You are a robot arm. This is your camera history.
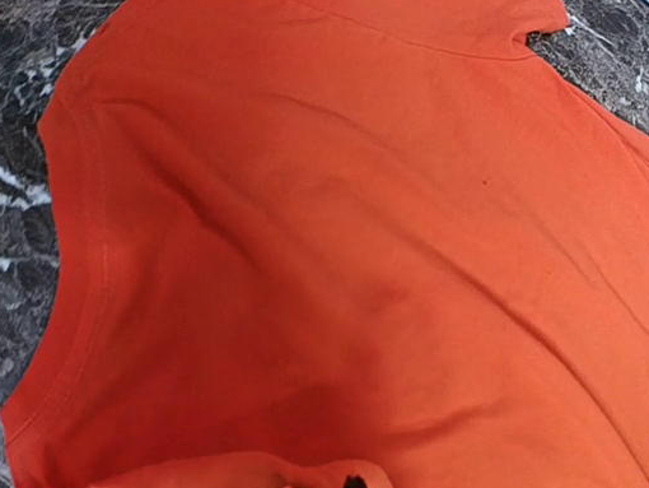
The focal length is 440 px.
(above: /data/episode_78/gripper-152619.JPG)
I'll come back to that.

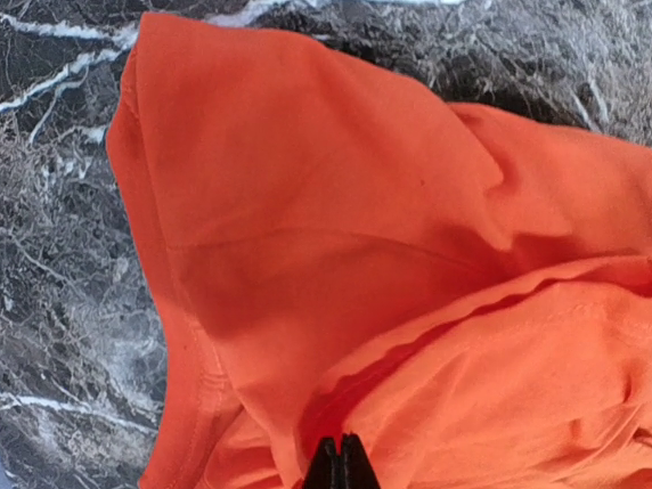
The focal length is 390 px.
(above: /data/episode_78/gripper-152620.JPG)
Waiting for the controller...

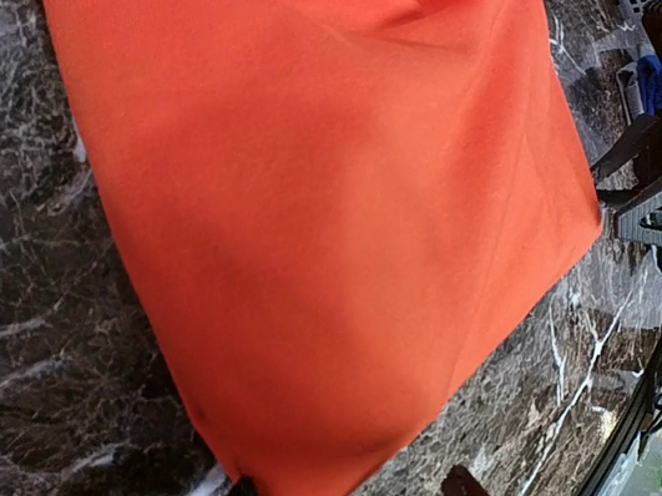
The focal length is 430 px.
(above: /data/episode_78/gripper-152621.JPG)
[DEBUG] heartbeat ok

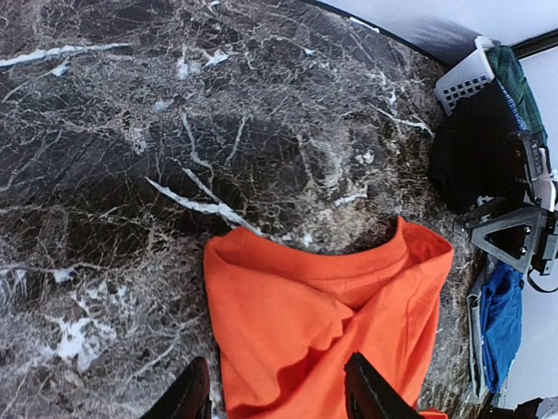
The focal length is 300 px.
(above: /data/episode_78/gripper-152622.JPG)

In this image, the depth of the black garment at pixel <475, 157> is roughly 34.7 centimetres.
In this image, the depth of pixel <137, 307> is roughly 13.9 centimetres.
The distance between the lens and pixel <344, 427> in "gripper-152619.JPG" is 21.1 centimetres.
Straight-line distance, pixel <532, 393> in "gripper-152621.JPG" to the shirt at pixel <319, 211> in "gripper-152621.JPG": 18.4 centimetres.
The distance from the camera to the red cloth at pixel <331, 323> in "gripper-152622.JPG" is 18.3 centimetres.
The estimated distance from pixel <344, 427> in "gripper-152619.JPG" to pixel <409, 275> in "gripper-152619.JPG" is 8.5 centimetres.
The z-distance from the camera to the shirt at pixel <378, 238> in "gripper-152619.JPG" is 21.7 centimetres.
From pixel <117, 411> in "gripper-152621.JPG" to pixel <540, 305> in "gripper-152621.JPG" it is 20.3 centimetres.
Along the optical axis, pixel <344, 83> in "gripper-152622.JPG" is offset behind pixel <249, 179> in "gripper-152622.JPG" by 7.3 centimetres.
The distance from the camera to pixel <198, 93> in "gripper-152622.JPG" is 17.5 centimetres.
